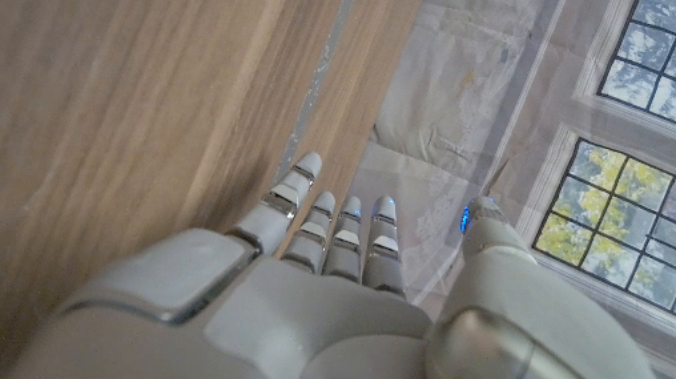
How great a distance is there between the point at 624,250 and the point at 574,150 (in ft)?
0.479

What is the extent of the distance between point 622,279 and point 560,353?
19.74 inches

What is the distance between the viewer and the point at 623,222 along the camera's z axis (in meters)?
0.381

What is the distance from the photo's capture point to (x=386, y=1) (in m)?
0.327

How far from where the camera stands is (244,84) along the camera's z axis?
0.160 meters

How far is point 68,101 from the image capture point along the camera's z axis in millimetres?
93

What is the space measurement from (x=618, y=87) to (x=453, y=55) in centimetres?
23.6

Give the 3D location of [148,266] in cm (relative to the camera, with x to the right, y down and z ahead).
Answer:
(-4.1, 1.6, 6.7)

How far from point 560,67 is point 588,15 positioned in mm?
81

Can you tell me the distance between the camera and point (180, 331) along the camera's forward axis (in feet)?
0.185

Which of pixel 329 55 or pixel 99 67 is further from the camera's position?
pixel 329 55

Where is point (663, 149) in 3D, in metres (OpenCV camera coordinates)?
(0.456, -0.052, 0.381)

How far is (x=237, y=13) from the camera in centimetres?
14.0

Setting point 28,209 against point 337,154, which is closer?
point 28,209

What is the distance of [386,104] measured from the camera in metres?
0.488

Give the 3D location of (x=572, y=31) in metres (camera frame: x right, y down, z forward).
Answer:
(0.349, -0.216, 0.425)

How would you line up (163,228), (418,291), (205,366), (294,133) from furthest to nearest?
(418,291) → (294,133) → (163,228) → (205,366)

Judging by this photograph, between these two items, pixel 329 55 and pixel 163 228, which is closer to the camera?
pixel 163 228

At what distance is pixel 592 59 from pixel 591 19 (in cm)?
5.6

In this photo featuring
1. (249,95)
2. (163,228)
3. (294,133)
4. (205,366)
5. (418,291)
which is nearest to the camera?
(205,366)

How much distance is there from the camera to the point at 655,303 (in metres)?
0.366

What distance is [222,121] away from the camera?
0.506ft
